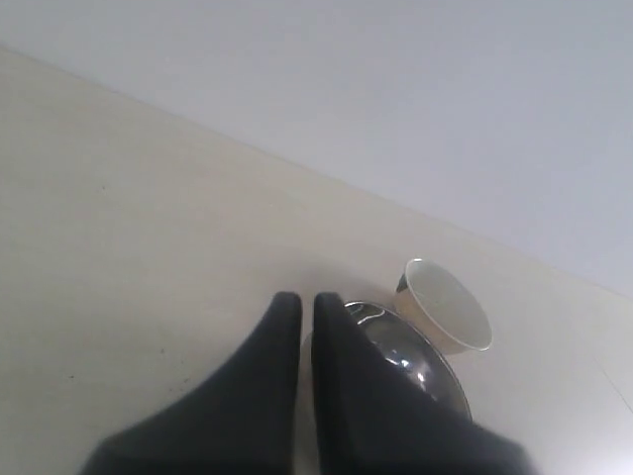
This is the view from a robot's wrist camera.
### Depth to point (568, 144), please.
~776 mm.

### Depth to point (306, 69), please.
~615 mm.

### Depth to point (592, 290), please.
~1049 mm.

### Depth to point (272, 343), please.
~89 mm.

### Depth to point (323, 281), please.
~557 mm.

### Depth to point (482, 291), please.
~757 mm.

